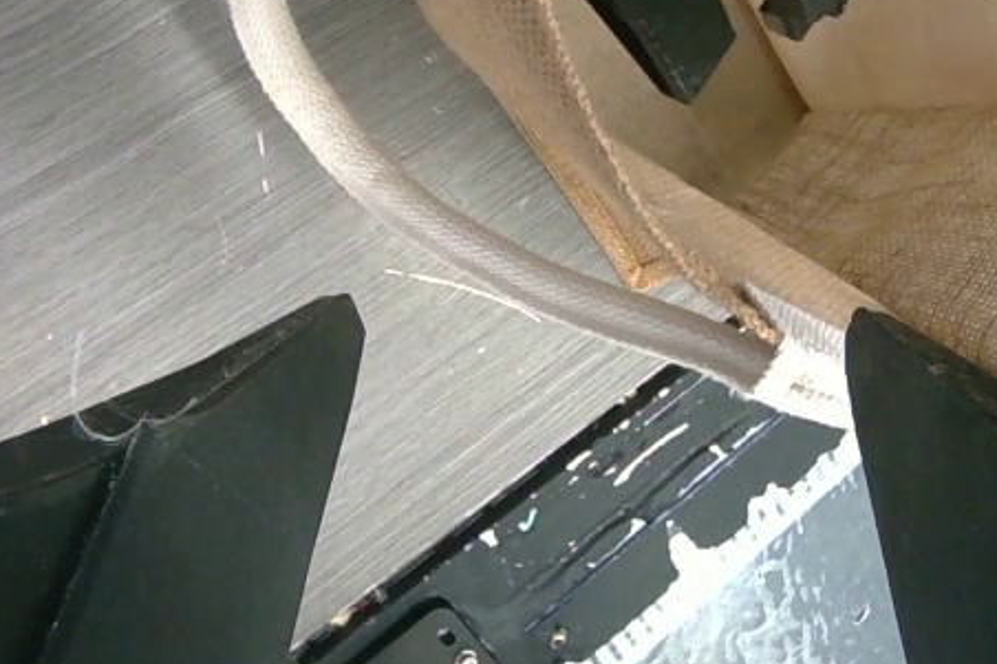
How far is the white strap handle at column 351, row 129 displaced sideways from the gripper fingers?
left 7.6 centimetres

remaining TCP advance to the white strap handle at column 351, row 129?
10.3 centimetres

